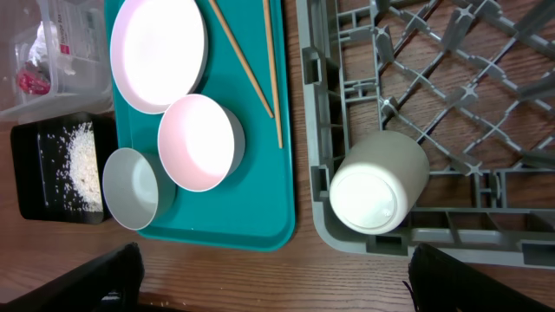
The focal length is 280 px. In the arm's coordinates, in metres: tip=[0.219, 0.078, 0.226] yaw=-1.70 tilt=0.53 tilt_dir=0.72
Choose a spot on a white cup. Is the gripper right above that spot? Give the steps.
White cup: at (380, 178)
Going straight down, the gripper lands at: (343, 189)
Error right in the picture ≈ 0.025 m
Error up in the picture ≈ 0.010 m
Picture right, in the arm's axes = (cos(yaw), sin(yaw)) = (cos(-1.70), sin(-1.70)) = (-0.129, -0.992)
Picture up, in the arm's axes = (-sin(yaw), cos(yaw)) = (0.992, -0.129)
Move = error right · picture right + error up · picture up = 0.025 · (-0.129, -0.992) + 0.010 · (0.992, -0.129) = (0.007, -0.026) m
Target = tip + move = (0.219, 0.078) + (0.007, -0.026) = (0.226, 0.052) m
Distance to move = √(0.007² + (-0.026)²) = 0.027 m
Lined up (within 0.02 m)? 0.027 ≥ 0.02, so no
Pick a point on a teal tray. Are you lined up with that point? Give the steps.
Teal tray: at (238, 216)
Going straight down, the gripper lands at: (343, 189)
Error right in the picture ≈ -0.162 m
Error up in the picture ≈ -0.073 m
Picture right, in the arm's axes = (cos(yaw), sin(yaw)) = (cos(-1.70), sin(-1.70)) = (-0.129, -0.992)
Picture up, in the arm's axes = (-sin(yaw), cos(yaw)) = (0.992, -0.129)
Move = error right · picture right + error up · picture up = -0.162 · (-0.129, -0.992) + (-0.073) · (0.992, -0.129) = (-0.052, 0.170) m
Target = tip + move = (0.219, 0.078) + (-0.052, 0.170) = (0.167, 0.248) m
Distance to move = √((-0.052)² + 0.170²) = 0.178 m
Lined up (within 0.02 m)? 0.178 ≥ 0.02, so no
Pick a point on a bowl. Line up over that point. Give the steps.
Bowl: at (201, 135)
Going straight down, the gripper lands at: (343, 189)
Error right in the picture ≈ -0.213 m
Error up in the picture ≈ 0.036 m
Picture right, in the arm's axes = (cos(yaw), sin(yaw)) = (cos(-1.70), sin(-1.70)) = (-0.129, -0.992)
Picture up, in the arm's axes = (-sin(yaw), cos(yaw)) = (0.992, -0.129)
Move = error right · picture right + error up · picture up = -0.213 · (-0.129, -0.992) + 0.036 · (0.992, -0.129) = (0.063, 0.207) m
Target = tip + move = (0.219, 0.078) + (0.063, 0.207) = (0.282, 0.285) m
Distance to move = √(0.063² + 0.207²) = 0.216 m
Lined up to begin with (within 0.02 m)? 0.216 ≥ 0.02, so no
